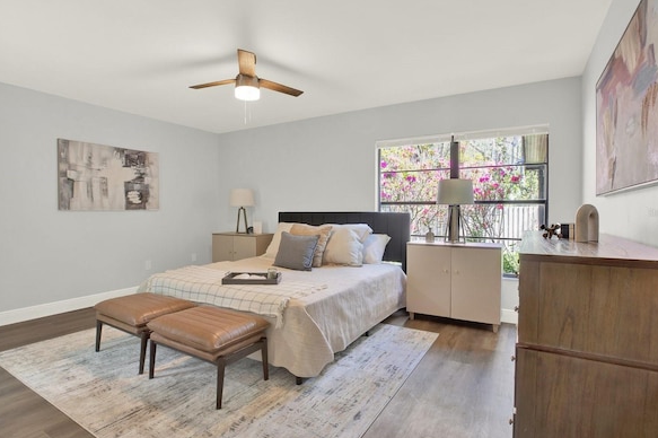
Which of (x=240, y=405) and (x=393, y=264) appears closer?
(x=240, y=405)

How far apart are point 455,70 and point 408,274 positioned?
2.16 meters

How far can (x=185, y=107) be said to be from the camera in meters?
4.47

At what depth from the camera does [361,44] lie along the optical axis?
8.89 ft

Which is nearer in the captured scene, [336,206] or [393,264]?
[393,264]

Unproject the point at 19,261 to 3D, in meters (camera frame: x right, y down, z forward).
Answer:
(-3.40, 0.46, 3.77)

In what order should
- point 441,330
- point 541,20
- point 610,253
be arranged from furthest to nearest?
point 441,330, point 541,20, point 610,253

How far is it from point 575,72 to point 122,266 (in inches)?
228

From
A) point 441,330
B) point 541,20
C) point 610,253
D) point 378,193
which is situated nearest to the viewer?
point 610,253

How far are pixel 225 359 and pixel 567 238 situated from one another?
6.85 ft

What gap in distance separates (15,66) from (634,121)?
4.70m

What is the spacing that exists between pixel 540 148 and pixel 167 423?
13.3 feet

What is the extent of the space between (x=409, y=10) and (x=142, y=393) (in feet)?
10.2

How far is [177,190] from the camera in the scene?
539 cm

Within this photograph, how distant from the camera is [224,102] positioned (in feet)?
13.9

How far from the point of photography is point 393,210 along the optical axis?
14.8 feet

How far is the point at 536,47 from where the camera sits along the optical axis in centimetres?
277

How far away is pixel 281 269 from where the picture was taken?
3.59 metres

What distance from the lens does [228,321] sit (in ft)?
7.58

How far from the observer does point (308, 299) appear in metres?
2.48

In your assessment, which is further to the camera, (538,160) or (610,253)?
(538,160)

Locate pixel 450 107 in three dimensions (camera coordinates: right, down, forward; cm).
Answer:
(145, -132, 401)

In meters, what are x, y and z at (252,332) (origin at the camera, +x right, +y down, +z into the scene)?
(-0.52, 0.77, 2.32)
